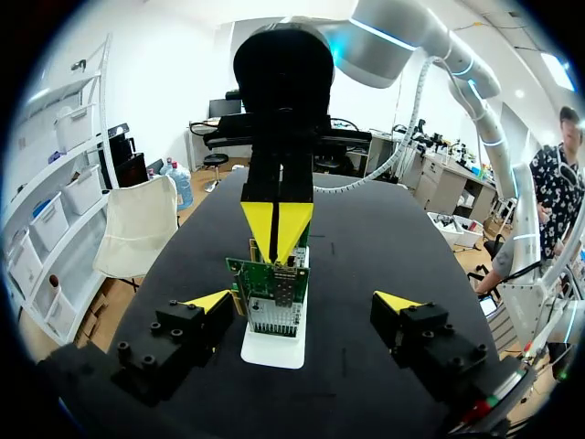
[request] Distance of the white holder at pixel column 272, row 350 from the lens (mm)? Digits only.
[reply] 206
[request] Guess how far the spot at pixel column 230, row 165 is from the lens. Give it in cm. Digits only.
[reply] 277.0
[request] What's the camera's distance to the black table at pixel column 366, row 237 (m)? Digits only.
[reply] 0.421
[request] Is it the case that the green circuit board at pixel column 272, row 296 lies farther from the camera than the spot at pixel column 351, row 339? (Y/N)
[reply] N
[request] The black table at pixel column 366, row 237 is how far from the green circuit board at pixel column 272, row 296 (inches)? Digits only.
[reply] 12.5
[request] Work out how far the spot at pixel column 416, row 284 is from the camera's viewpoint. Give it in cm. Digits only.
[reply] 31.1
